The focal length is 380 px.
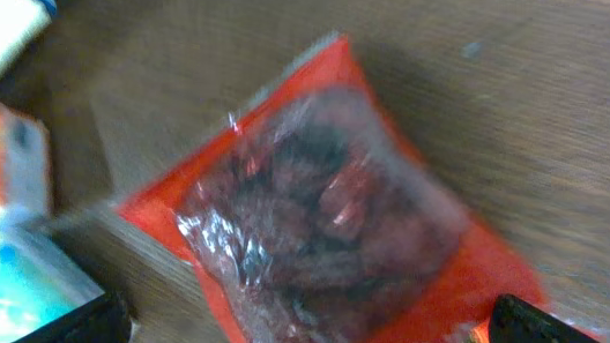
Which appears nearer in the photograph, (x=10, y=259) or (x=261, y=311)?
(x=261, y=311)

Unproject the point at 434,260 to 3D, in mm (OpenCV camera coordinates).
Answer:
(37, 25, 106)

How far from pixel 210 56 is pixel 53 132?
0.311 ft

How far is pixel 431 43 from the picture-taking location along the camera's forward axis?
6.25 inches

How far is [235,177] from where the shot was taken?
5.00 inches

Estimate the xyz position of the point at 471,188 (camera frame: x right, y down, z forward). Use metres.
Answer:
(0.064, 0.007, 0.144)

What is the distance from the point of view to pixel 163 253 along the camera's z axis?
169 mm

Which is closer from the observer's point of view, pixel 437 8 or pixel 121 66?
pixel 437 8

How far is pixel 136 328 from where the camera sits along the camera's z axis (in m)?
0.166

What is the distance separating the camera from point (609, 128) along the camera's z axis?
13.7cm

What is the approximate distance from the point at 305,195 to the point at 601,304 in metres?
0.109

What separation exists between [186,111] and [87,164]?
0.059 meters

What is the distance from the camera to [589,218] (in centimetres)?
13.2

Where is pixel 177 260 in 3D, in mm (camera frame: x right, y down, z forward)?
(-57, 40, 167)

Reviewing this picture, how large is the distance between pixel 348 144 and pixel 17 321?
145 mm

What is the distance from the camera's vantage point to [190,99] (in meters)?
0.181

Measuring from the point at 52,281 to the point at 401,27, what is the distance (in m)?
0.181

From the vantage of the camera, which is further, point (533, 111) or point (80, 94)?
point (80, 94)

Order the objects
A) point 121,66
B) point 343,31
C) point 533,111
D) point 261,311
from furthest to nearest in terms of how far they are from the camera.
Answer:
point 121,66 → point 343,31 → point 533,111 → point 261,311

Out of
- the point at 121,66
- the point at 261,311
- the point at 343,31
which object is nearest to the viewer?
the point at 261,311

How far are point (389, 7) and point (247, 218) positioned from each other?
11.4cm

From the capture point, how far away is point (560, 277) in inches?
5.16

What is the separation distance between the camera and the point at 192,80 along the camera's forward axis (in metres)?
0.183
